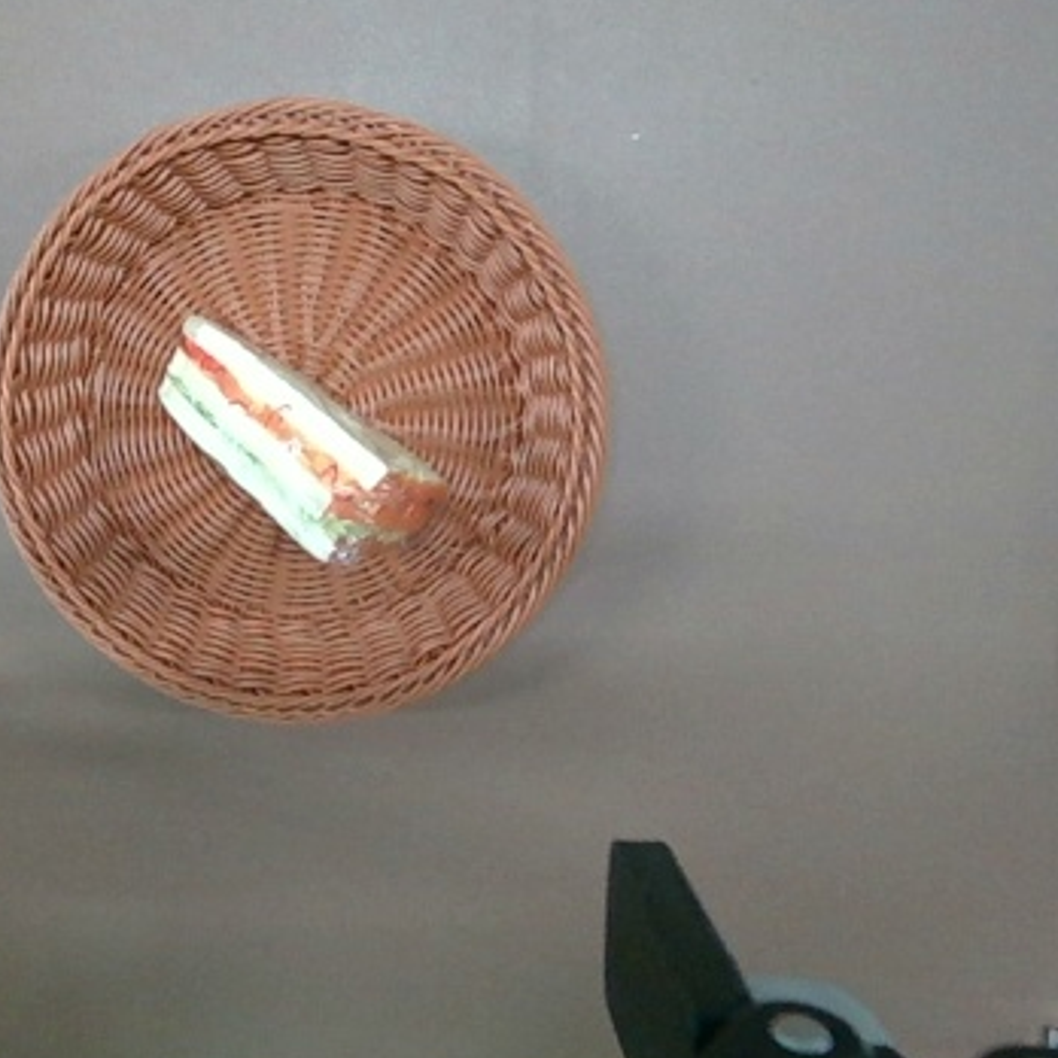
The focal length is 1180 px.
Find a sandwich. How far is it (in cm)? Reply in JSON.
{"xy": [299, 448], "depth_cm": 50.8}
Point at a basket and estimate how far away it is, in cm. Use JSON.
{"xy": [80, 527], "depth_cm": 59.5}
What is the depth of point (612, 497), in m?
0.609
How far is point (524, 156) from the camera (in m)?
0.581
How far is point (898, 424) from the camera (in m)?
0.597
